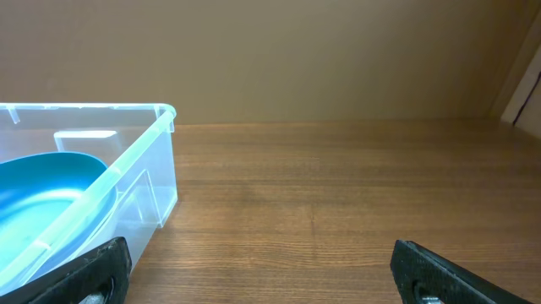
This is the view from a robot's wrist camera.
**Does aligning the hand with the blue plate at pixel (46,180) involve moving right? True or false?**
false

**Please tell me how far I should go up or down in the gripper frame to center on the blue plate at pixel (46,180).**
down 11.2 centimeters

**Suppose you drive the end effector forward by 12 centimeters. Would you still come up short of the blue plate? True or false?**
true

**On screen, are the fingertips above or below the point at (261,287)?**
above

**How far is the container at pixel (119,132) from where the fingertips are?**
around 35.7 centimeters

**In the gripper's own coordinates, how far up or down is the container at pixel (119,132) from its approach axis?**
down 6.3 centimeters

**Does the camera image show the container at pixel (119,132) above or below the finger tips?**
above

